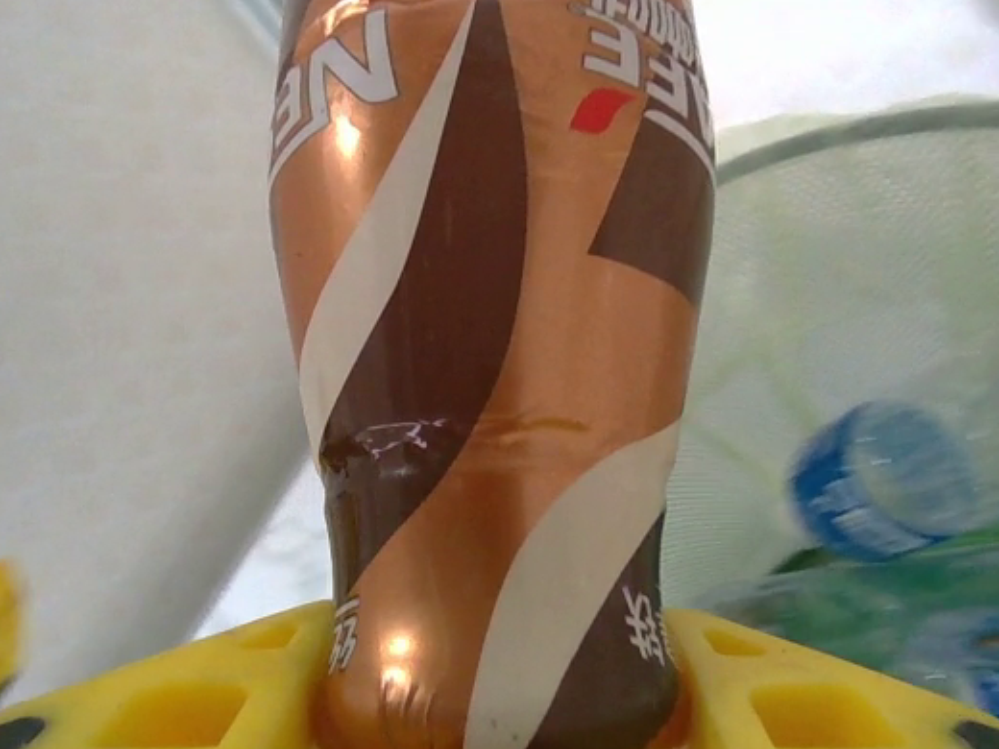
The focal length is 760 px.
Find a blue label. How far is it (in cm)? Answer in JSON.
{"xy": [836, 509], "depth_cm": 32.8}
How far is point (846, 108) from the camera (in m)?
0.486
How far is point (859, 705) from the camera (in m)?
0.068
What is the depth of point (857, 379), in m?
0.329
